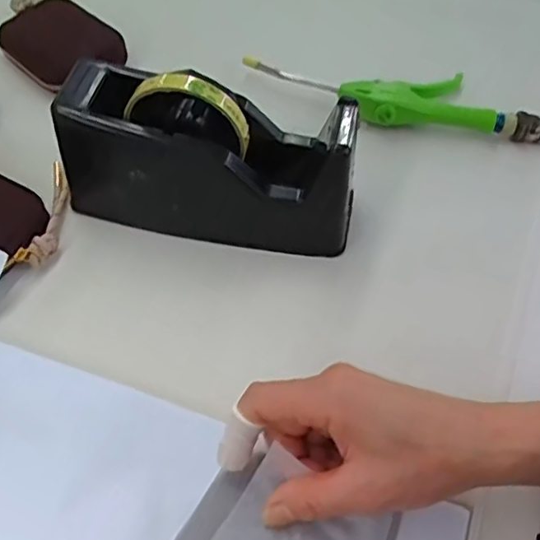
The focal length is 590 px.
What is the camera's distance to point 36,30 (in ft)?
1.705

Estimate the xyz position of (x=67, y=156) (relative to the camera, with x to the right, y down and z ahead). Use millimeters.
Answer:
(-135, -76, 393)

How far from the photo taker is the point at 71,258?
415 millimetres

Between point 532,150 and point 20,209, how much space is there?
39.8cm

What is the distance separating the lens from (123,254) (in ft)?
1.360

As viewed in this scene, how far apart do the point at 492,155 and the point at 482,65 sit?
16.0 cm

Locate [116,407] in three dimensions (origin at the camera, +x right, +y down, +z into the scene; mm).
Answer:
(-89, 80, 340)

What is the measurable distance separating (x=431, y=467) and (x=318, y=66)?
60.0 centimetres

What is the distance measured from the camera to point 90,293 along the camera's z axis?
1.315 feet

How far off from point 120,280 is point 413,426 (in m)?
0.227

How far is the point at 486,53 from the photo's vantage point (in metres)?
0.571

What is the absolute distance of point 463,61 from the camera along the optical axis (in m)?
0.607

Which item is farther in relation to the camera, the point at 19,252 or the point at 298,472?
the point at 19,252

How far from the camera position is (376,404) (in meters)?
0.271

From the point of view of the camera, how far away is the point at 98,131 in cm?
37.1

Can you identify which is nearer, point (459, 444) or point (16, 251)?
point (459, 444)

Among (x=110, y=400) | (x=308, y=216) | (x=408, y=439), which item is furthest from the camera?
(x=308, y=216)

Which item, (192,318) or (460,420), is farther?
(192,318)

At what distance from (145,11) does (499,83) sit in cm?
43.4

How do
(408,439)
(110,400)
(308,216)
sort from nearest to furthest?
(408,439), (110,400), (308,216)

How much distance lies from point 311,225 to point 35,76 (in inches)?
10.90

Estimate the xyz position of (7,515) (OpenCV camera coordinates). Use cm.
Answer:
(-13.6, 12.8, 30.3)

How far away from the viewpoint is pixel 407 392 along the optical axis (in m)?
0.277
